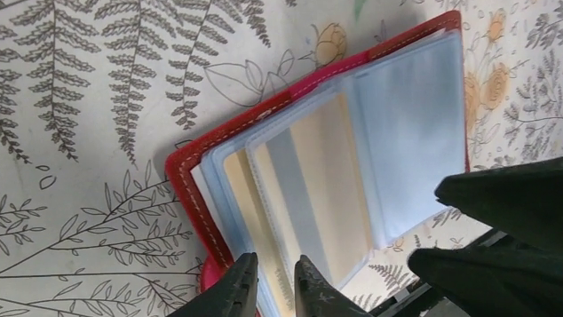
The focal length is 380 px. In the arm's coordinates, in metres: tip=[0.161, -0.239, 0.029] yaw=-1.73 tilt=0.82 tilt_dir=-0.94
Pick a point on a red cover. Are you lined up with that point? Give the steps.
Red cover: at (185, 159)
Where the gripper would land if it went straight down: (245, 245)
Gap right in the picture: about -0.027 m
Gap up in the picture: about 0.041 m
Picture right, in the arm's axes = (cos(yaw), sin(yaw)) = (cos(-1.73), sin(-1.73)) = (-0.159, -0.987)
Picture up, in the arm's axes = (-sin(yaw), cos(yaw)) = (0.987, -0.159)
Move = gap right * picture right + gap up * picture up = -0.027 * (-0.159, -0.987) + 0.041 * (0.987, -0.159) = (0.045, 0.020) m
Goal = tip + move = (0.161, -0.239) + (0.045, 0.020) = (0.206, -0.219) m
Length of the move = sqrt(0.045^2 + 0.020^2) = 0.049 m
Lined up (within 0.02 m)? 0.049 >= 0.02, so no
